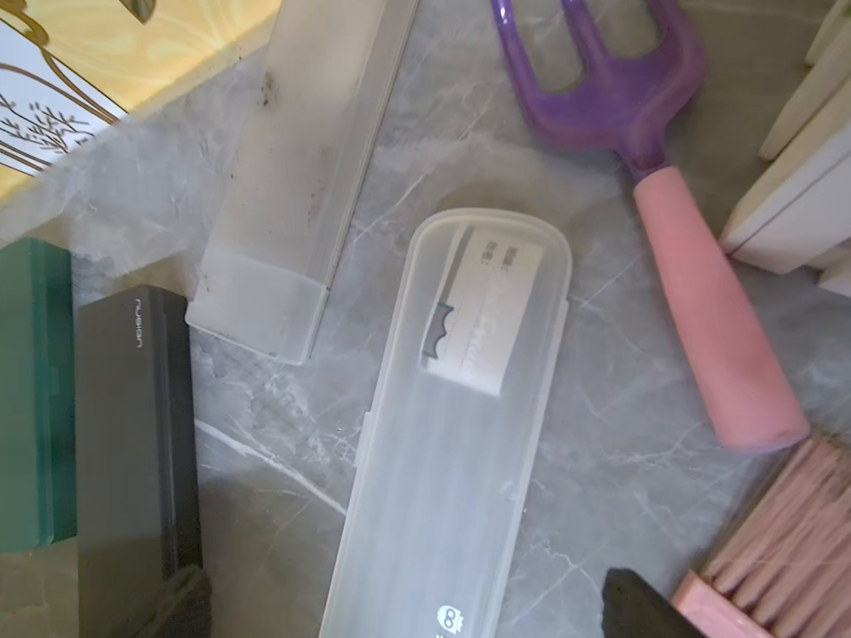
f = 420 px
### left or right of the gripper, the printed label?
Right.

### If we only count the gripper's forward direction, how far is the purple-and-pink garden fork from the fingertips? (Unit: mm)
142mm.

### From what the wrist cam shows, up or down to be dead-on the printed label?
Up.

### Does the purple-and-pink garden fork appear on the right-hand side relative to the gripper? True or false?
True.

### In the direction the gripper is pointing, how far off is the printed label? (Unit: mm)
122mm.

